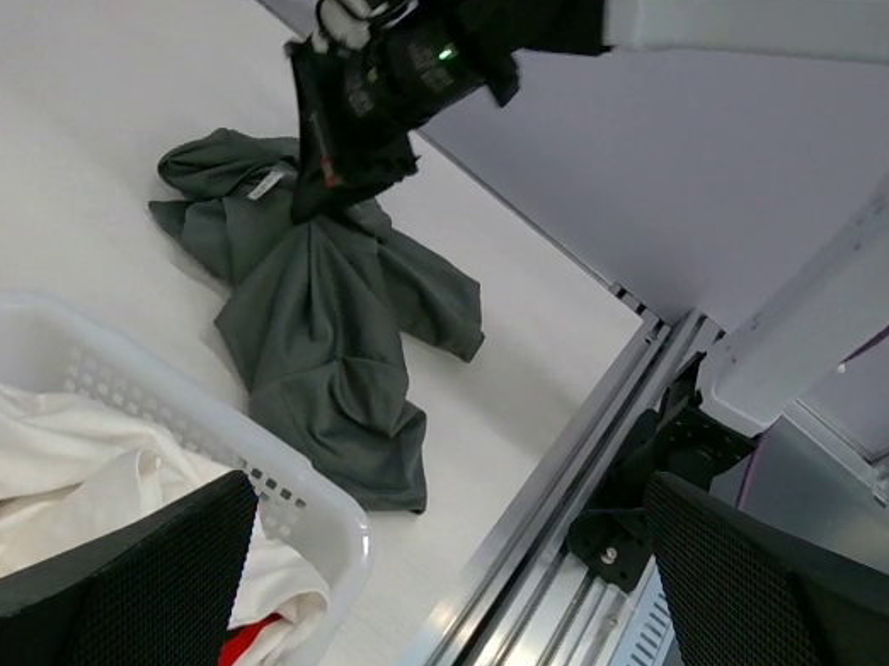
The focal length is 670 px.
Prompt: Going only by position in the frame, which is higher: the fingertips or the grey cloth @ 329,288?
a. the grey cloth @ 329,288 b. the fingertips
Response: a.

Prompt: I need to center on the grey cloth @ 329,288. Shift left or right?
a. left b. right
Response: a.

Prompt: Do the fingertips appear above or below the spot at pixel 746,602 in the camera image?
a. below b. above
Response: b.

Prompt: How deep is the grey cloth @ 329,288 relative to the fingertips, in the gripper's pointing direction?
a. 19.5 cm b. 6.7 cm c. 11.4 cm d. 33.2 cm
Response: d.

